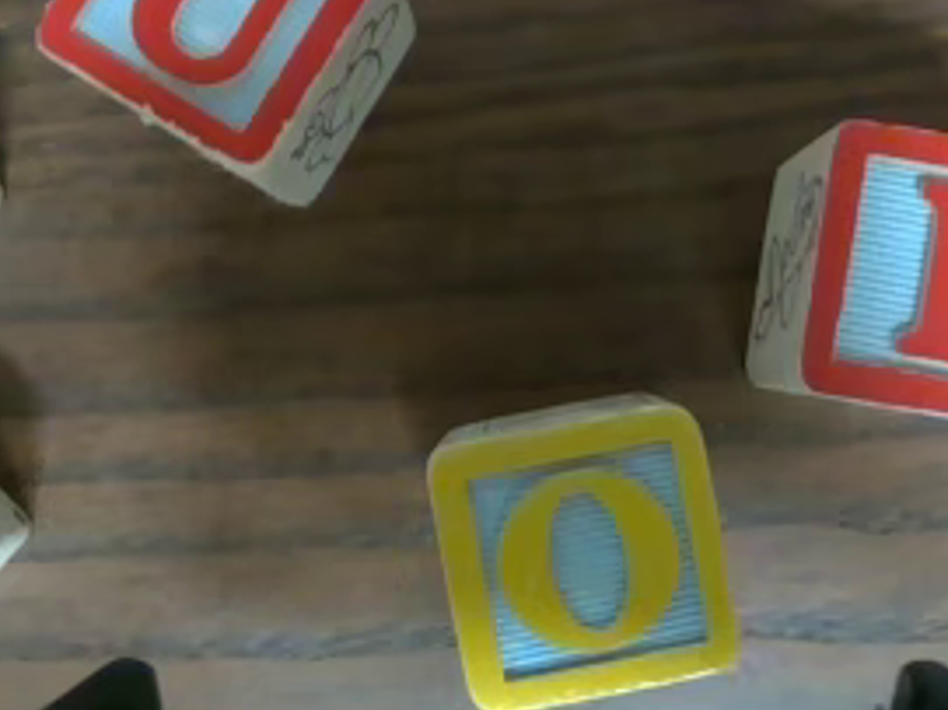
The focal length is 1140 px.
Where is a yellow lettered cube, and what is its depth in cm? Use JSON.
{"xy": [578, 515], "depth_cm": 12.1}
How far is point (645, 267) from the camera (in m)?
0.153
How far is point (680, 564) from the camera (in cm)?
12.1
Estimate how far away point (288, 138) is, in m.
0.125
